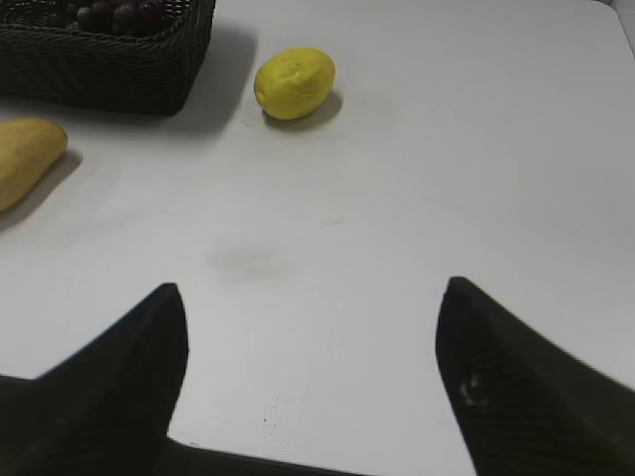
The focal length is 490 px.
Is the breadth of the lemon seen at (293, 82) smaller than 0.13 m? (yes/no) Yes
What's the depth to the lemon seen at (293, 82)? Approximately 0.437 m
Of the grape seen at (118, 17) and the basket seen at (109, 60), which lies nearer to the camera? The basket
